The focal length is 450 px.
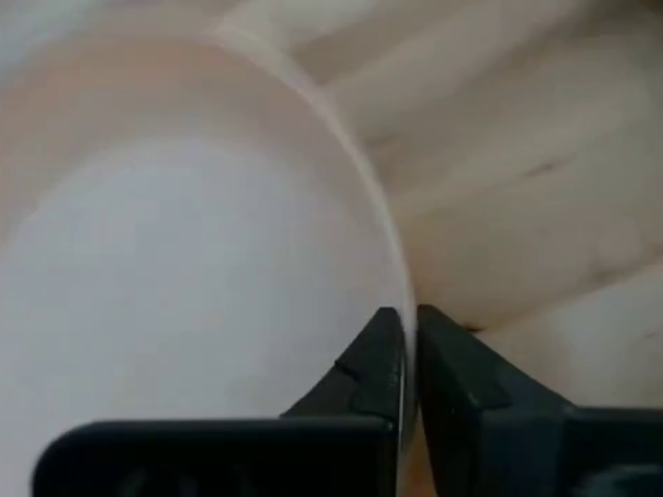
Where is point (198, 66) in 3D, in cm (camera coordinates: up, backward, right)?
(5.8, -14.7, -4.2)

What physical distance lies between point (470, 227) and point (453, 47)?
5.7cm

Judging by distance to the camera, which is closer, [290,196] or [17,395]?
[290,196]

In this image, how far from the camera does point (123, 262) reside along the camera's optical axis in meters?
0.15

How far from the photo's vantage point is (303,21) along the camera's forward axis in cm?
15.7

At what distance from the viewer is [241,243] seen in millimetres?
141

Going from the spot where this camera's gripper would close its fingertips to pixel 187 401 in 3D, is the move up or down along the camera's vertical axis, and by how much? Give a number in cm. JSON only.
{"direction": "down", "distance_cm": 2.8}

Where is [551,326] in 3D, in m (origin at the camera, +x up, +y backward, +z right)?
(-0.021, -0.118, 0.060)

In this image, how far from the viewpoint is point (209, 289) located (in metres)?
0.14

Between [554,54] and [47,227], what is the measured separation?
177 millimetres

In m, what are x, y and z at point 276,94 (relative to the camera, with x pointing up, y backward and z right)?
(0.048, -0.140, -0.017)

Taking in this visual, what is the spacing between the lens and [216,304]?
14.1cm

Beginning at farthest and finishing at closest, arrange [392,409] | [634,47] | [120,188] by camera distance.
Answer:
[120,188] > [634,47] > [392,409]

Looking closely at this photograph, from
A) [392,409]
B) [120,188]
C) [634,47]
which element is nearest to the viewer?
[392,409]

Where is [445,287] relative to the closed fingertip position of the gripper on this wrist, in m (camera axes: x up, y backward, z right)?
(0.008, -0.020, 0.015)

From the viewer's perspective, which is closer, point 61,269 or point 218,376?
point 218,376

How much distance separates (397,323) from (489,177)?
0.199 ft

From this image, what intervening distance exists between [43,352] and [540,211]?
16.8 centimetres

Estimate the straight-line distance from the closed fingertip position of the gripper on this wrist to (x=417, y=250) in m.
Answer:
0.03

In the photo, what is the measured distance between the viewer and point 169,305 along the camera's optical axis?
0.15 meters

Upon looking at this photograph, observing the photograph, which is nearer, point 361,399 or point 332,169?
point 361,399

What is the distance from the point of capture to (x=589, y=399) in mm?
112

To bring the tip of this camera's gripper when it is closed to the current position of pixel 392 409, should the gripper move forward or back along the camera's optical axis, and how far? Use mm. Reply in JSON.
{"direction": "back", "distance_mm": 47}

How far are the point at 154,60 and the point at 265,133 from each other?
48 millimetres

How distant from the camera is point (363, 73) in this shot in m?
0.15

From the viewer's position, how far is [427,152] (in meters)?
0.14

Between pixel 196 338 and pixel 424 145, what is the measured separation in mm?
92
